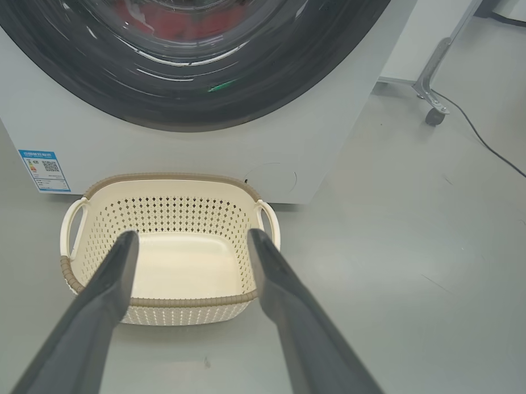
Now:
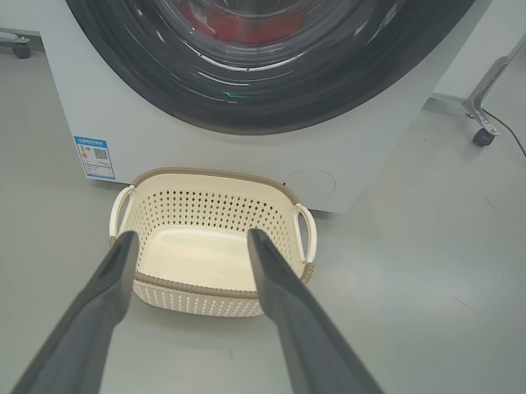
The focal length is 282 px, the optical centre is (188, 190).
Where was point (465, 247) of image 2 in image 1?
[427, 224]
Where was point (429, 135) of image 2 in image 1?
[384, 118]
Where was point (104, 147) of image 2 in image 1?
[53, 158]
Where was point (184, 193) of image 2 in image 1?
[144, 200]
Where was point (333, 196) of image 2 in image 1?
[295, 187]
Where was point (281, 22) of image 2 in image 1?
[221, 12]
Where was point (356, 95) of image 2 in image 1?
[303, 82]
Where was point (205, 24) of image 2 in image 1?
[143, 22]
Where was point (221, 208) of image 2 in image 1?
[185, 211]
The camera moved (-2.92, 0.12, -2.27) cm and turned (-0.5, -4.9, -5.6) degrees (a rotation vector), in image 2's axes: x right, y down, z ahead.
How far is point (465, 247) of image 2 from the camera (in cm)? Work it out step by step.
Match in image 1: (427, 224)
Lens distortion: too large to triangulate
Estimated depth ~ 57.3 cm
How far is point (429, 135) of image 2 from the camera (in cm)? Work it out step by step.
Match in image 1: (384, 118)
Lens distortion: too large to triangulate
Estimated depth ~ 85.2 cm
